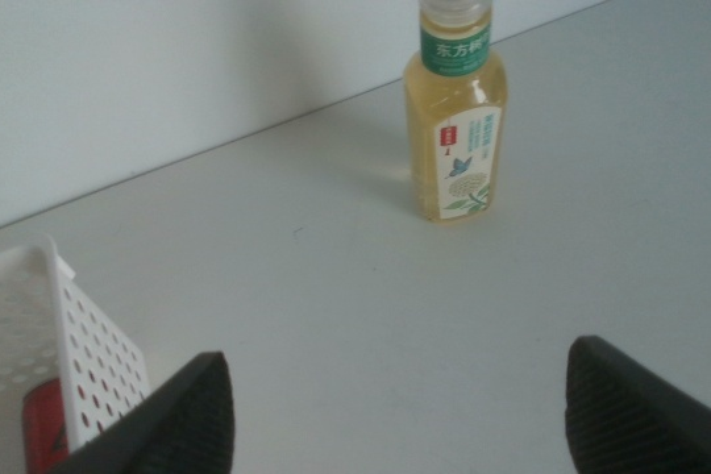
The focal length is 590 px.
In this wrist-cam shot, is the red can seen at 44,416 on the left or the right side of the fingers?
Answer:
Left.
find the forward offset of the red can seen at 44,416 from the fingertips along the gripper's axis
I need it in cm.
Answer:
21.4 cm.
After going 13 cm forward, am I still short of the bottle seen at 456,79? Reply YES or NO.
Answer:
YES.
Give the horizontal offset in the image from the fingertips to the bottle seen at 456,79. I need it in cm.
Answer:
3.9 cm right.
